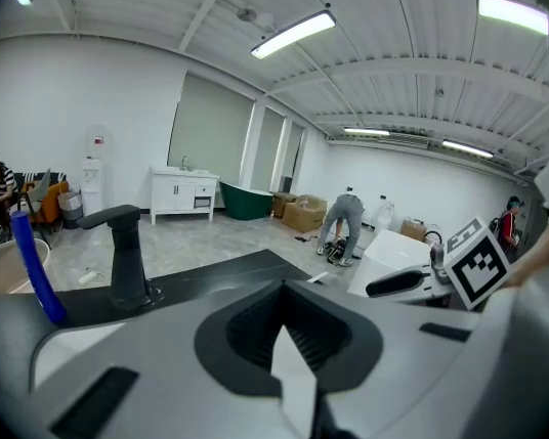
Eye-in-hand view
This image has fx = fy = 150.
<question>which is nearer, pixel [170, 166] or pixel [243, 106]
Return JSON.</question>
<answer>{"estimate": "pixel [170, 166]"}</answer>
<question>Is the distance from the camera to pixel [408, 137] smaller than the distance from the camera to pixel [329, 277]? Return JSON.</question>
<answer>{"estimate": false}</answer>
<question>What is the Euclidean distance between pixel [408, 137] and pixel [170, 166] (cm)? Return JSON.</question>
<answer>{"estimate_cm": 546}</answer>
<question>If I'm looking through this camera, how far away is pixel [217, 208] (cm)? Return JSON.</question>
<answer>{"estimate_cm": 305}</answer>
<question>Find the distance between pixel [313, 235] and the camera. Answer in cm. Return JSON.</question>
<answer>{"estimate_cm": 287}</answer>
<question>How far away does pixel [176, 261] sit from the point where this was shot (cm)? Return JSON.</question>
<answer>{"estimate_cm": 142}</answer>
